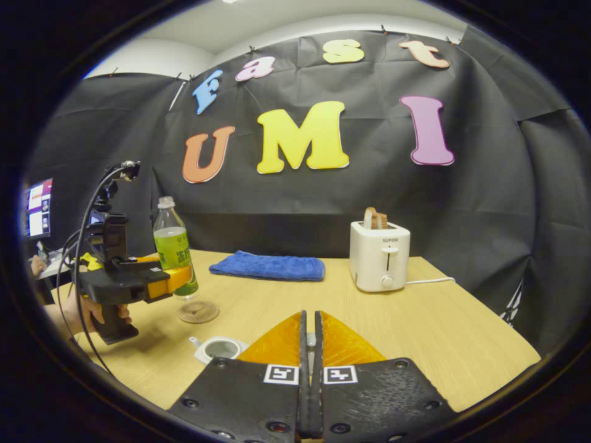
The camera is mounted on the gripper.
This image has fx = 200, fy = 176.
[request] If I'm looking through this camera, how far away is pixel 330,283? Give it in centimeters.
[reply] About 48.8 centimeters.
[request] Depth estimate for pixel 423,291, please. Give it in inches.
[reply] It's about 14.5 inches away.
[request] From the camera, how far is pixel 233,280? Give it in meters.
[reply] It's 0.519 meters away.
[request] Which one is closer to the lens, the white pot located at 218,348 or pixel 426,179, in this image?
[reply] Should be the white pot located at 218,348.
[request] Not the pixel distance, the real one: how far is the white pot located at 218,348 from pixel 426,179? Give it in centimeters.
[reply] Close to 69.3 centimeters.
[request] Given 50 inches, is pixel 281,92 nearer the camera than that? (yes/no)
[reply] Yes
